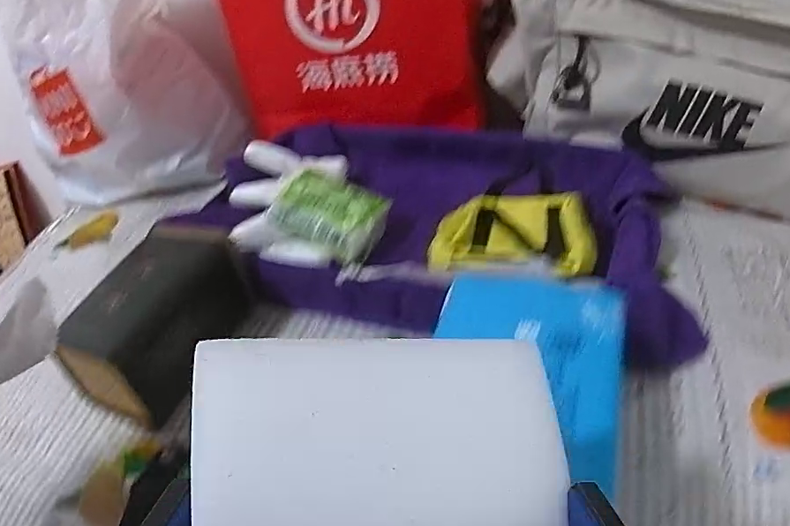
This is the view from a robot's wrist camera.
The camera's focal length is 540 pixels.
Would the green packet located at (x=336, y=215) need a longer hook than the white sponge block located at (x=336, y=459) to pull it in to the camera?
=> yes
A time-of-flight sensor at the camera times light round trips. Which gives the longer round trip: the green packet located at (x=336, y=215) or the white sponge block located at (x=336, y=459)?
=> the green packet
